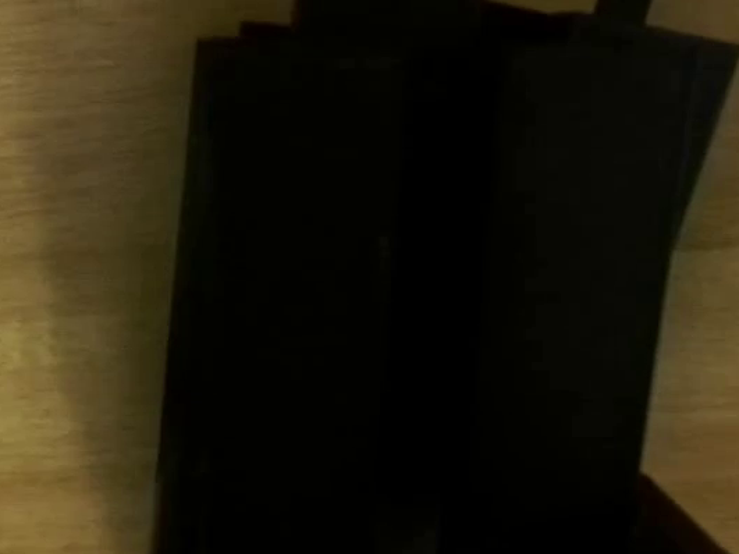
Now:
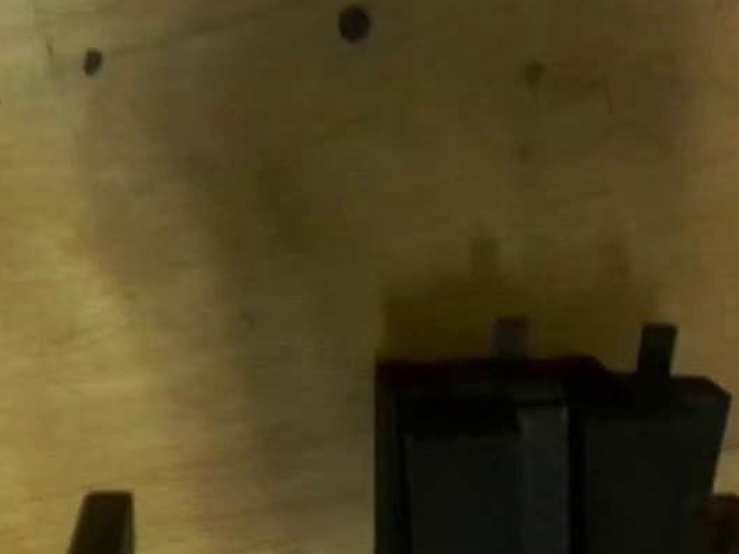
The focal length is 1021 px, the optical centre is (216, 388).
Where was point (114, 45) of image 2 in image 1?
out of view
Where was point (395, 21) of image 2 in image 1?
out of view
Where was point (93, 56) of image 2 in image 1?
out of view
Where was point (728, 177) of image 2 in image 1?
out of view
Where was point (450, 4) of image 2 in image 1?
out of view
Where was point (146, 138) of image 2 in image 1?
out of view
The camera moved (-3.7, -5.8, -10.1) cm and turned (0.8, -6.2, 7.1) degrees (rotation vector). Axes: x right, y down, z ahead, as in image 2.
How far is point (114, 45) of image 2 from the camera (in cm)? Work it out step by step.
Match in image 1: out of view, so can't triangulate
Depth by eye ~ 27.4 cm
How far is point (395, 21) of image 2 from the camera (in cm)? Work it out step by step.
Match in image 1: out of view, so can't triangulate
Depth by eye ~ 26.8 cm
